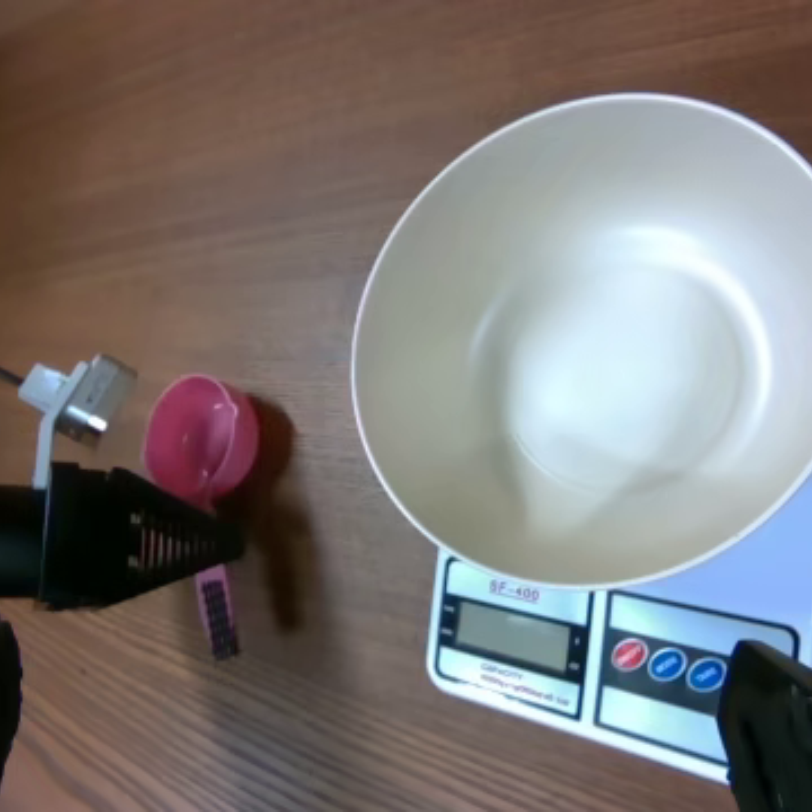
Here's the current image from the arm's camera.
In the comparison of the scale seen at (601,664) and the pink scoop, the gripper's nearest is the scale.
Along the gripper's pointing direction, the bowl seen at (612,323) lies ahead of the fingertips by twenty-two centimetres.
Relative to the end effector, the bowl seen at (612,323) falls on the right.
